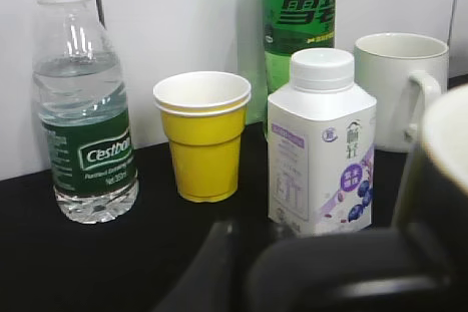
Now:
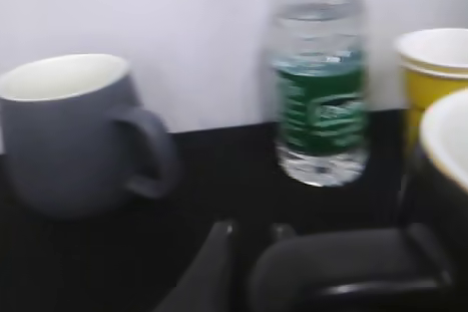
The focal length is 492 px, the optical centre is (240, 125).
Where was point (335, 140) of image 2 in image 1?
[105, 180]
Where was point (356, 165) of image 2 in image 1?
[128, 199]
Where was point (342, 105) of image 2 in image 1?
[107, 148]
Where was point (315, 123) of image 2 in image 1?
[84, 168]
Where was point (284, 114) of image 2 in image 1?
[54, 163]
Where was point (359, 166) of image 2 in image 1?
[131, 199]
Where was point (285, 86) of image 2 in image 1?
[52, 137]
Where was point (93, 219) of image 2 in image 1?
out of view
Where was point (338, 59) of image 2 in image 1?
[97, 109]
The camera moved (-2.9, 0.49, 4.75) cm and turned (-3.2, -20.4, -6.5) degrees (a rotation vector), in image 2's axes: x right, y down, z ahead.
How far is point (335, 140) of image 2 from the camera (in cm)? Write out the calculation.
In image 1: (105, 180)
Lens distortion: small
Without the rotation = (105, 180) rotated by (3.2, 20.4, 6.5) degrees = (280, 145)
Parallax in x = 280 - 335 = -55 px
Pixels from centre = 280 - 240 = 40 px
Depth = (focal length * move right - pixels from centre * move ahead) / parallax = (492 * (-2.9) - 40 * 4.75) / (-55) = (-1426.8 - 190) / (-55) = -1616.8 / (-55) = 29.4 cm
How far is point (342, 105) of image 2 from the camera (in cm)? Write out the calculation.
In image 1: (107, 148)
Lens distortion: small
Without the rotation = (107, 148) rotated by (3.2, 20.4, 6.5) degrees = (285, 115)
Parallax in x = 285 - 342 = -57 px
Pixels from centre = 285 - 240 = 45 px
Depth = (focal length * move right - pixels from centre * move ahead) / parallax = (492 * (-2.9) - 45 * 4.75) / (-57) = (-1426.8 - 213.75) / (-57) = -1640.55 / (-57) = 28.8 cm
